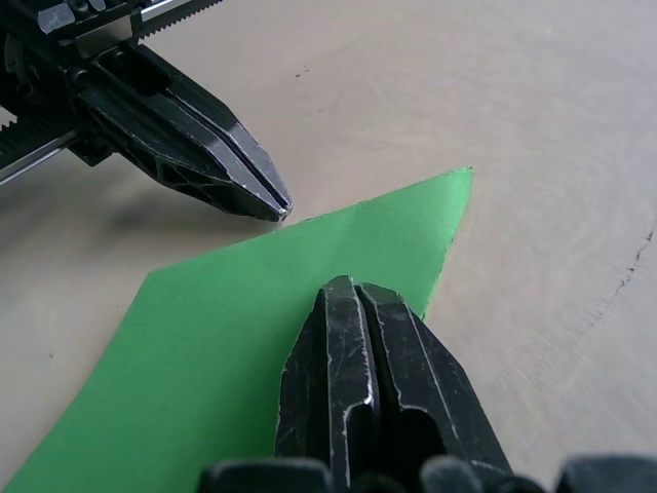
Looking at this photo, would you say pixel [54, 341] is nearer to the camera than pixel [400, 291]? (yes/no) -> No.
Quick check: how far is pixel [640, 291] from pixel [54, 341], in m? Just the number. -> 0.174
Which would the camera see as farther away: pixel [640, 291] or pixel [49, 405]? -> pixel [49, 405]
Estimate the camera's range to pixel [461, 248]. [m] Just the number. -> 0.111
